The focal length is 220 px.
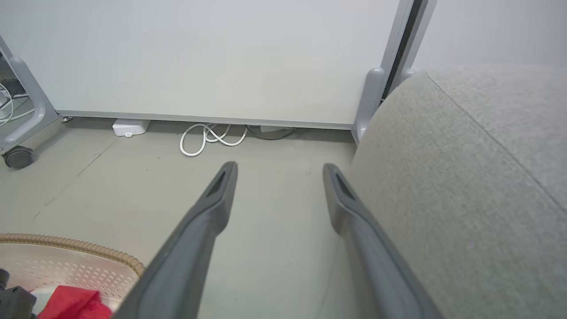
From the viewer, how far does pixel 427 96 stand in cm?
21.9

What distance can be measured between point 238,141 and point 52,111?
0.583m

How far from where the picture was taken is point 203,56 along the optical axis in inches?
20.33

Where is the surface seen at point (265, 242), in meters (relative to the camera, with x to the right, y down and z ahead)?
(-0.033, 0.169, 0.437)

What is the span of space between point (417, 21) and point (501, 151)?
0.441 metres

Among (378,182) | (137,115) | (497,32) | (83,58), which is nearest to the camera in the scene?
(378,182)

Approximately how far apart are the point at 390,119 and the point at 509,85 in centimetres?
10.6

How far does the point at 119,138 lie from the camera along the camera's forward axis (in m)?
0.671

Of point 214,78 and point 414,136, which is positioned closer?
point 414,136

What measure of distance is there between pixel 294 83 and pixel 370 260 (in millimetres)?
533

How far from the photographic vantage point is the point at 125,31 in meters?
0.486

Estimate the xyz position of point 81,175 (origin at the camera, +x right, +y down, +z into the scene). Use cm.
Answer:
(-52.5, 4.4, 55.3)

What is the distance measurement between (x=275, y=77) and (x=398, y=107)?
359mm

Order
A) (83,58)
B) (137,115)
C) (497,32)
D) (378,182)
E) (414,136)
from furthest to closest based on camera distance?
(137,115), (83,58), (497,32), (378,182), (414,136)

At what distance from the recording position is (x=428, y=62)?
0.492m

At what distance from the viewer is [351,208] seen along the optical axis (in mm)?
78

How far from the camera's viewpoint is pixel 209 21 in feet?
1.527

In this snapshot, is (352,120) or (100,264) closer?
(100,264)

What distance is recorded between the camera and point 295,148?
0.658 m

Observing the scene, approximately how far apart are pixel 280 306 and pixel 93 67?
2.342ft

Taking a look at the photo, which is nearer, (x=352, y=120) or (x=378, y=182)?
(x=378, y=182)

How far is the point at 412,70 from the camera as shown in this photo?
0.505 m

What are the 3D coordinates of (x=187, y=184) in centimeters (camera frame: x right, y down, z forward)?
(-23.5, 6.6, 54.1)
